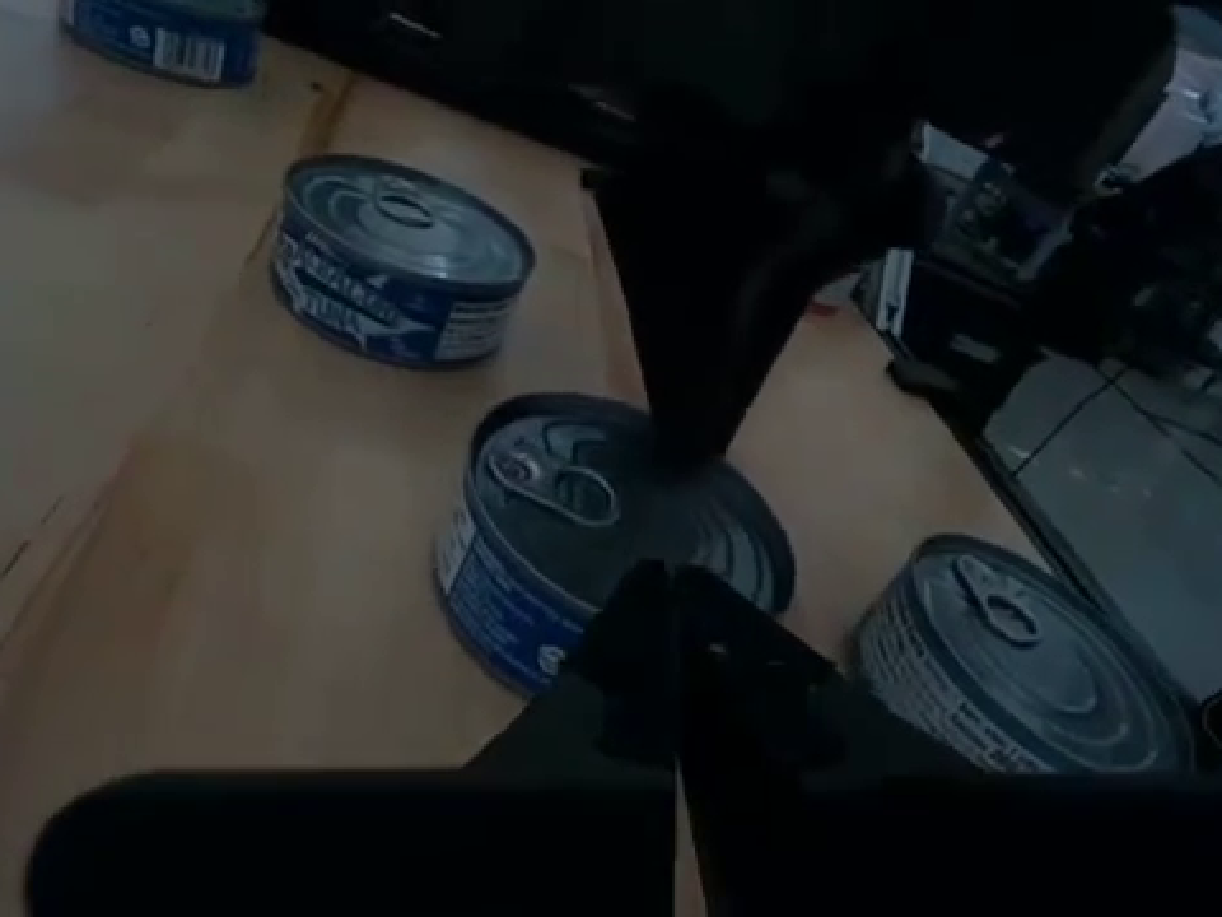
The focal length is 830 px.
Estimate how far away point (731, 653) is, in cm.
7.9
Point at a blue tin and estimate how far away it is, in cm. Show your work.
Pixel: (403, 266)
Endpoints: (281, 216), (511, 313)
Span in pixels = √((511 - 281)² + (313 - 216)²) = 250 px
Actual span ≈ 7.6 cm
Depth = focal length × actual span / span in pixels = 830 × 7.6 / 250 = 25.2 cm
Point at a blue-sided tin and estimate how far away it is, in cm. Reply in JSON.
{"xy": [571, 510], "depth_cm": 19.3}
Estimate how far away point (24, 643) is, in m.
0.15
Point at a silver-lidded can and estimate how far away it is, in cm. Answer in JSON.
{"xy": [996, 661], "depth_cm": 21.3}
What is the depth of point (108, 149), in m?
0.29
